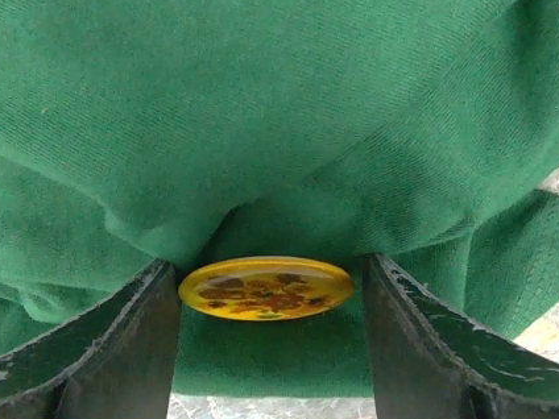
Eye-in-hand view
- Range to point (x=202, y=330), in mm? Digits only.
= 155
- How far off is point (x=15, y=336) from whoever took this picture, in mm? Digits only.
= 172
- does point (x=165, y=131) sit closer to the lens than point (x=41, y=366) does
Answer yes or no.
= No.
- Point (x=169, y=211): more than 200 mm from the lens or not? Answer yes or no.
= No.
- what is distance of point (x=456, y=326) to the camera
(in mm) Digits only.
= 97
